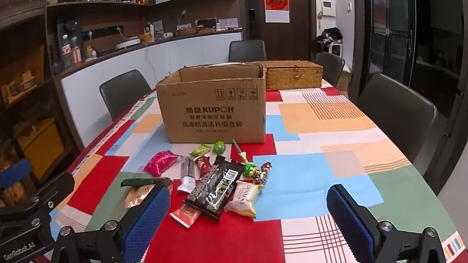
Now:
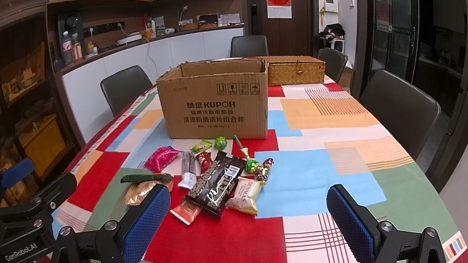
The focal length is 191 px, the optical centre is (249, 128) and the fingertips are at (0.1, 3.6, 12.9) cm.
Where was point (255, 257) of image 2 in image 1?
[254, 259]
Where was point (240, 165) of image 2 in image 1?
[238, 169]
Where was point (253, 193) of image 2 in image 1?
[252, 197]
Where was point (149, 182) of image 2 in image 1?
[149, 185]
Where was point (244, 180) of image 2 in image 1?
[243, 183]
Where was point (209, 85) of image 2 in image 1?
[207, 90]
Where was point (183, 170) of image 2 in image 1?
[183, 174]
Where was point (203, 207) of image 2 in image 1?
[202, 210]
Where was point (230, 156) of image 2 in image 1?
[229, 160]
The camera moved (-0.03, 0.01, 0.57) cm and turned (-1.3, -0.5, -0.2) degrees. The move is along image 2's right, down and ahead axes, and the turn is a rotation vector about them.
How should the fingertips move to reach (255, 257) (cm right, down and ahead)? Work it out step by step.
In image 1: (254, 259)
Lens distortion: too large to triangulate
Depth by eye ≈ 19.7 cm
Right of the camera ≈ 0.8 cm
Down from the camera ≈ 16.1 cm
Offset = (right, down, depth) - fingertips = (0.8, 16.1, 19.7) - (0.1, 3.6, 12.9) = (0.7, 12.5, 6.8) cm
Would closing now pinch that exact spot? no
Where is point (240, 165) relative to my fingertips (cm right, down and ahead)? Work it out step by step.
In image 1: (238, 169)
Lens distortion: small
With the camera's turn undone = (238, 169) rotated by (1.3, 0.5, 0.2) degrees = (240, 164)
Shift in y = 164 - 165 = -1 px, too small to triangulate
Depth by eye ≈ 32.6 cm
Right of the camera = (x - centre x) · depth / focal length = (240 - 249) · 32.6 / 191 = -1.5 cm
Down from the camera = (y - centre y) · depth / focal length = (165 - 128) · 32.6 / 191 = 6.3 cm
Offset = (right, down, depth) - fingertips = (-1.5, 6.3, 32.6) - (0.1, 3.6, 12.9) = (-1.6, 2.7, 19.7) cm
Would closing now pinch that exact spot? no
